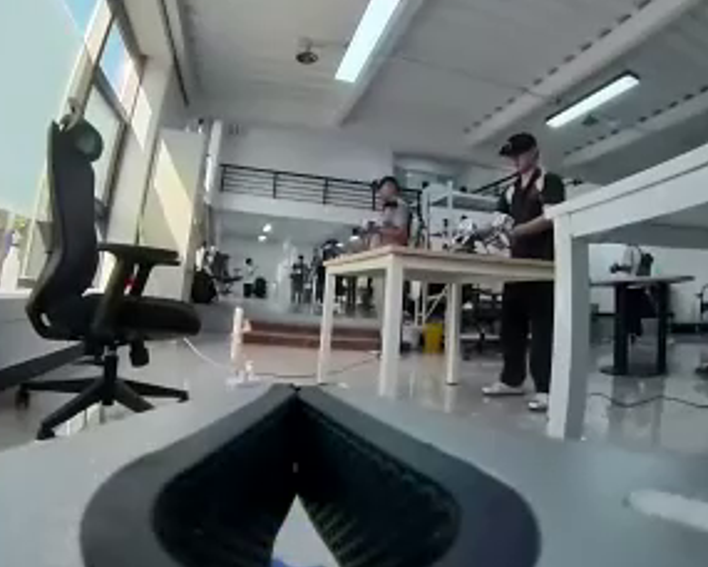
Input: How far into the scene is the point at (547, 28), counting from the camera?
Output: 8.7 ft.
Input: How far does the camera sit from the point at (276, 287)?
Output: 14.7 ft.
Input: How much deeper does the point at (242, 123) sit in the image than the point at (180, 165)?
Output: 4.0 ft.
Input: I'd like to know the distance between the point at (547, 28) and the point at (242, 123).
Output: 11.0 ft.
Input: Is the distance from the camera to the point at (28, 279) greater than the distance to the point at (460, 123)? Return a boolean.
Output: False
